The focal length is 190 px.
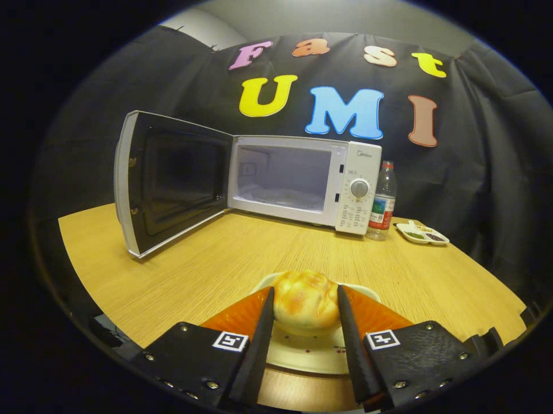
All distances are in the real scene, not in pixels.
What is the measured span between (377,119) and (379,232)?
0.55 metres

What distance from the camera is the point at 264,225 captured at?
1.584 ft

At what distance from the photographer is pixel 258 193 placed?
1.991 feet

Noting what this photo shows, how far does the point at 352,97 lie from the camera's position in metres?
0.64

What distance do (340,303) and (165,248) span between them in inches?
13.34

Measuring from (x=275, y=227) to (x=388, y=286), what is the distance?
30.7 centimetres

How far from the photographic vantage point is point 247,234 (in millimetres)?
423

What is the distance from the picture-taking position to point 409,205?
0.65 meters

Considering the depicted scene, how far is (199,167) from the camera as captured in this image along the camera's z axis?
43.8 centimetres

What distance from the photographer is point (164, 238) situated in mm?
345

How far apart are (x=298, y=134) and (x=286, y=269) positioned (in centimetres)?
67.1

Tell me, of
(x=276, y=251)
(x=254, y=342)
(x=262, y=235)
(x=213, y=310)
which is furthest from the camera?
(x=262, y=235)

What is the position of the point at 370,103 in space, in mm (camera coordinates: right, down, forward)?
(371, -516, 609)

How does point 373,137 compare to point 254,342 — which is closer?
point 254,342

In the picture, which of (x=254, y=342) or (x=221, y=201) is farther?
(x=221, y=201)

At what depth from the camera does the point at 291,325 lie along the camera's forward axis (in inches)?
4.18

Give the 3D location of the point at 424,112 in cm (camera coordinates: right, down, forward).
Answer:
(61.0, -49.5, 52.8)
